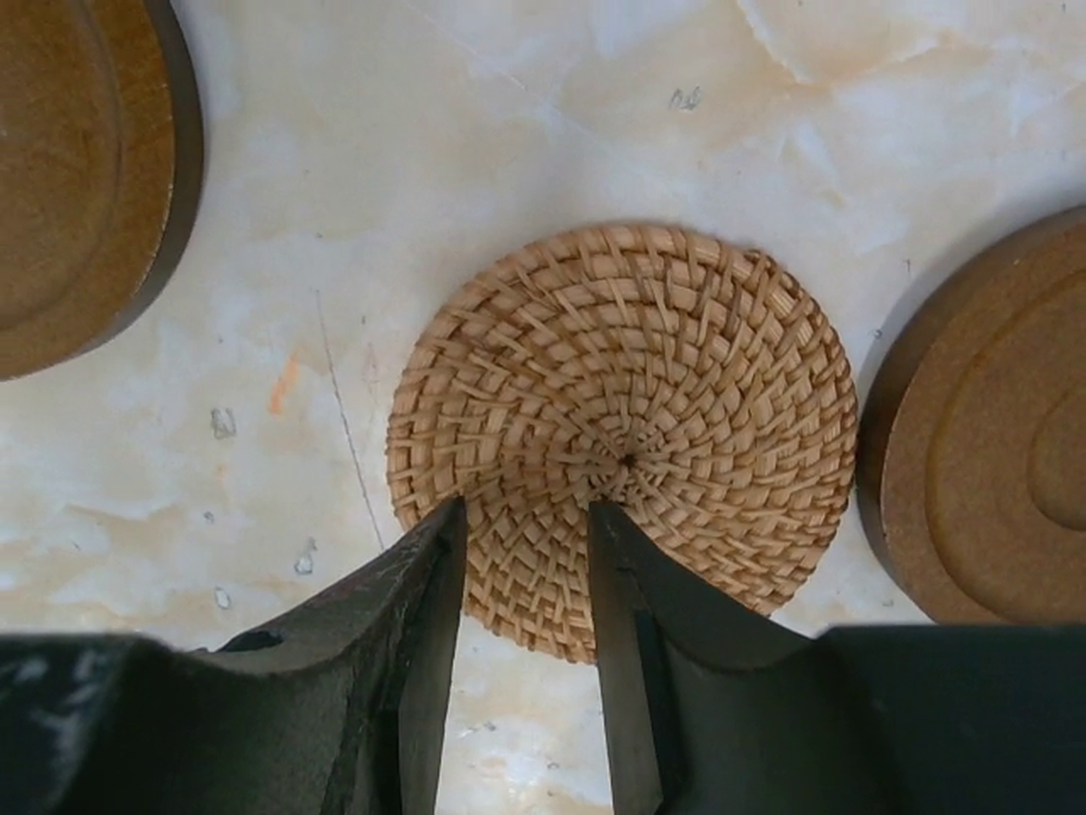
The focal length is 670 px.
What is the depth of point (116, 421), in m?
0.151
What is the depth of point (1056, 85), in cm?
13.1
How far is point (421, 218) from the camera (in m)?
0.137
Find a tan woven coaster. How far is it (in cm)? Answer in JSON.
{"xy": [650, 369], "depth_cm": 14.4}
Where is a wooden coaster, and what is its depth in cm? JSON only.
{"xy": [974, 416], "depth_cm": 14.2}
